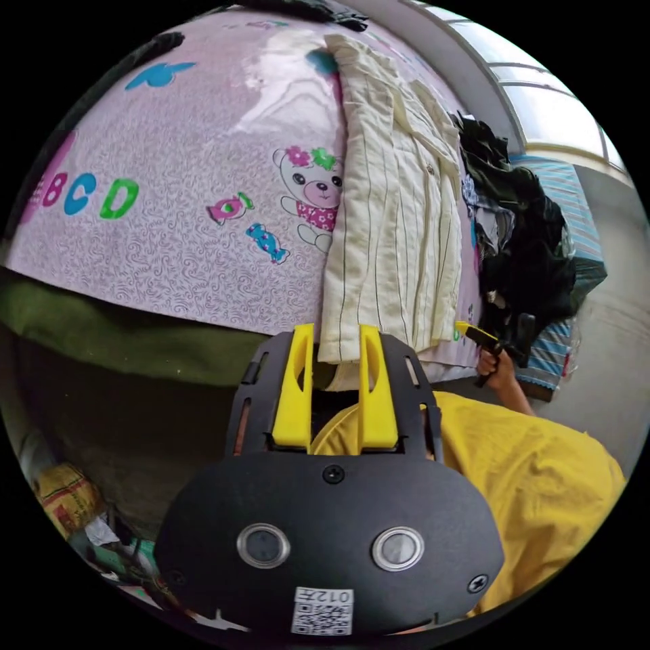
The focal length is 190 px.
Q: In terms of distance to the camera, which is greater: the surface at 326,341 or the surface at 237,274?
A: the surface at 326,341
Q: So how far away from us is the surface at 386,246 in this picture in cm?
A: 22.3 cm
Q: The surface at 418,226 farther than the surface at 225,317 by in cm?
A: 10.3 cm
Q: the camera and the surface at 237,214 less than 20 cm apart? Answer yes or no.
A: yes
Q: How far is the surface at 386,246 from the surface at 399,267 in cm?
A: 3.2 cm
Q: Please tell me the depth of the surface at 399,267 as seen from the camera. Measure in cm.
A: 23.2 cm
